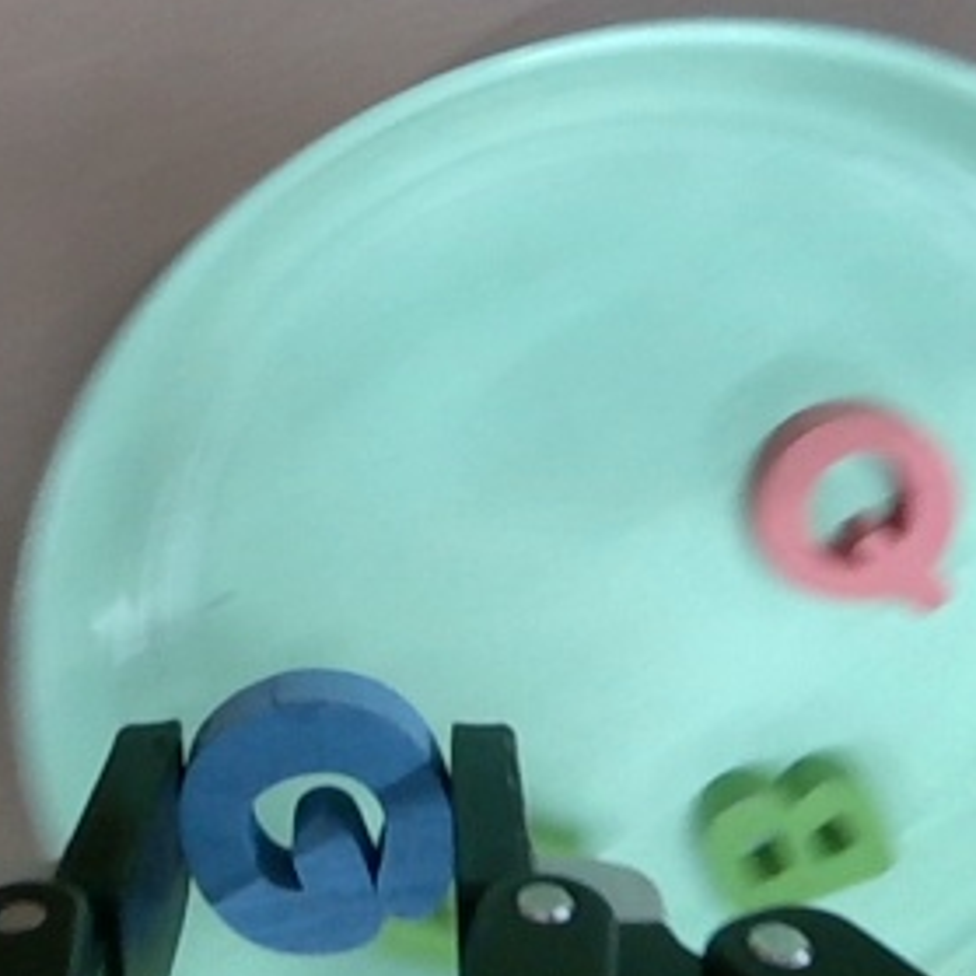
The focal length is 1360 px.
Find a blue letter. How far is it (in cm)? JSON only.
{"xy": [313, 813], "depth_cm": 14.4}
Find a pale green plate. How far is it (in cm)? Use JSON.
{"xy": [435, 369], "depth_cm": 21.6}
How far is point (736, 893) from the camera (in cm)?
23.2
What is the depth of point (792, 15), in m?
0.208
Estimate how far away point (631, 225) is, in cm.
21.0
